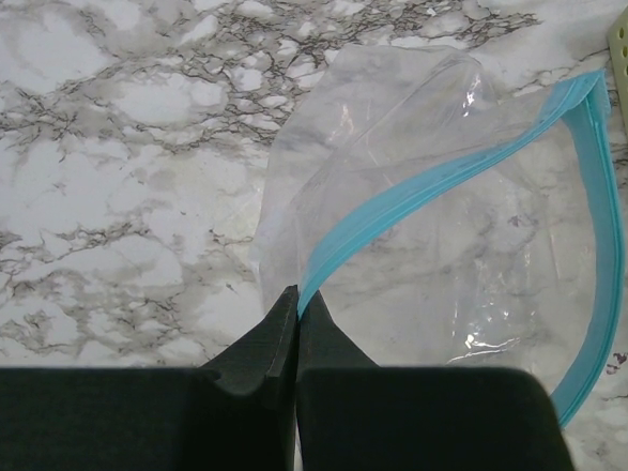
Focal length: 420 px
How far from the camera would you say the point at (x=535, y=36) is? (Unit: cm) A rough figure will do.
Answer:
35 centimeters
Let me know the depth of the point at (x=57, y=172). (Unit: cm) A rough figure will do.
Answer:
43 centimeters
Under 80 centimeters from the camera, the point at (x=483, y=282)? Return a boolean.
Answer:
True
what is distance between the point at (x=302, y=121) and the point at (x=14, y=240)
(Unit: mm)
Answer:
319 millimeters
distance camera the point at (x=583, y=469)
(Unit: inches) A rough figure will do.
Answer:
13 inches
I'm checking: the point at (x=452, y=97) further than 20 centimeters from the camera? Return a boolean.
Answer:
True
